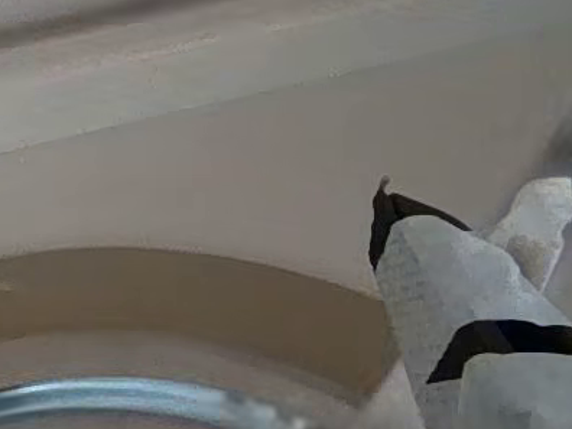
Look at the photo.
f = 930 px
Would pixel (13, 52) be more than 20 inches from the camera in this shot?
=> no
what depth is pixel (332, 332) at
I need it in inches. Digits only.
=> 10.5
Looking at this photo, what's the depth of pixel (283, 312) (inches)? Digits only.
=> 10.5
20 inches: is pixel (309, 33) farther than that from the camera?
=> no
